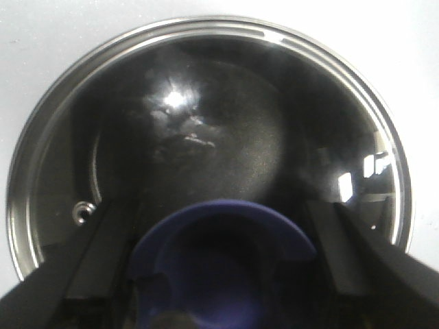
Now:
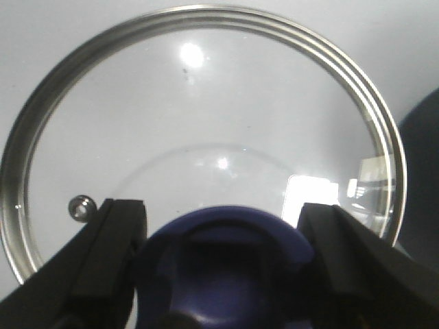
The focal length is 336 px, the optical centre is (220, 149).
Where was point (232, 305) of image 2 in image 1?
moved
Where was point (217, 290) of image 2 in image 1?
moved
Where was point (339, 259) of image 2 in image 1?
on the gripper
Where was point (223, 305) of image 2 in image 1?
moved
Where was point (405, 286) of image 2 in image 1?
on the gripper
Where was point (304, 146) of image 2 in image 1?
[0, 182]
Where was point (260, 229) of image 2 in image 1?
on the gripper
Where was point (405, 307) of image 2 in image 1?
on the gripper
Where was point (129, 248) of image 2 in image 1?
on the gripper
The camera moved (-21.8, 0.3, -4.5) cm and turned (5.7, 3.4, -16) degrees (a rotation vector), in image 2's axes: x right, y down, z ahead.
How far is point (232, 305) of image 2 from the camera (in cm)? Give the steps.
In image 1: it moved, so can't triangulate
Depth ≈ 9.6 cm
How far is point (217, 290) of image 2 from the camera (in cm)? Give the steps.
In image 1: it moved, so can't triangulate
Depth ≈ 9.7 cm
